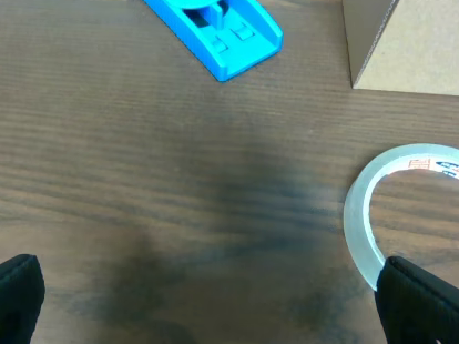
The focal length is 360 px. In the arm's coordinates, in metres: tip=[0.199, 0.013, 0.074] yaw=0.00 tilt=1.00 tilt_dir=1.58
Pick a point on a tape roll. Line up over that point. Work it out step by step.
Tape roll: pixel (437, 158)
Going straight down, the gripper lands at: (208, 314)
Error right in the picture ≈ 0.125 m
Error up in the picture ≈ 0.077 m
Picture right, in the arm's axes = (cos(yaw), sin(yaw)) = (cos(0.00), sin(0.00)) = (1.000, 0.000)
Picture up, in the arm's axes = (-sin(yaw), cos(yaw)) = (0.000, 1.000)
Move = error right * picture right + error up * picture up = 0.125 * (1.000, 0.000) + 0.077 * (0.000, 1.000) = (0.125, 0.077) m
Goal = tip + move = (0.199, 0.013) + (0.125, 0.077) = (0.324, 0.090) m
Distance to move = sqrt(0.125^2 + 0.077^2) = 0.147 m
Lined up already (within 0.02 m)? 0.147 >= 0.02, so no
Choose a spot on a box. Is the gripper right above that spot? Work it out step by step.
Box: pixel (451, 9)
Going straight down, the gripper lands at: (208, 314)
Error right in the picture ≈ 0.120 m
Error up in the picture ≈ 0.128 m
Picture right, in the arm's axes = (cos(yaw), sin(yaw)) = (cos(0.00), sin(0.00)) = (1.000, 0.000)
Picture up, in the arm's axes = (-sin(yaw), cos(yaw)) = (0.000, 1.000)
Move = error right * picture right + error up * picture up = 0.120 * (1.000, 0.000) + 0.128 * (0.000, 1.000) = (0.120, 0.128) m
Goal = tip + move = (0.199, 0.013) + (0.120, 0.128) = (0.319, 0.141) m
Distance to move = sqrt(0.120^2 + 0.128^2) = 0.175 m
Lined up (within 0.02 m)? 0.175 >= 0.02, so no
